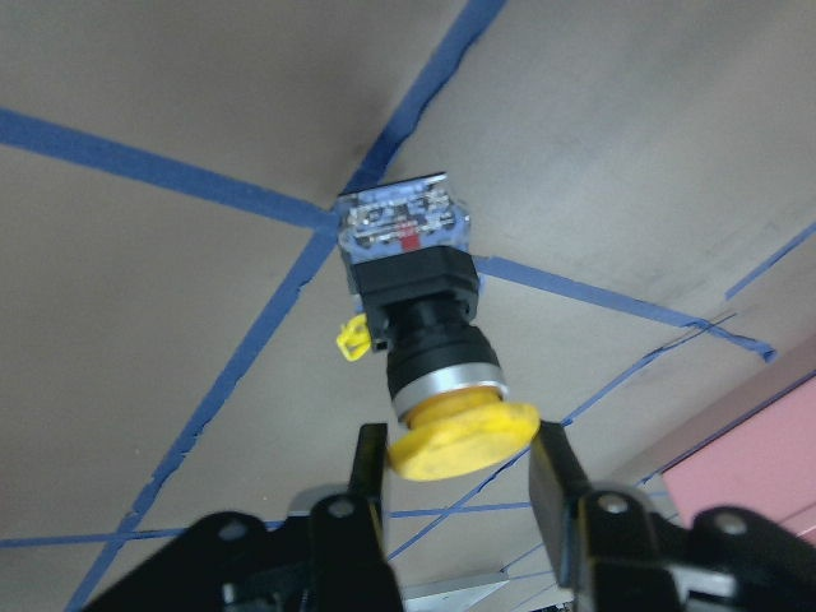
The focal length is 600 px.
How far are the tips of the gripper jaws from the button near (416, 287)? around 4.6 centimeters
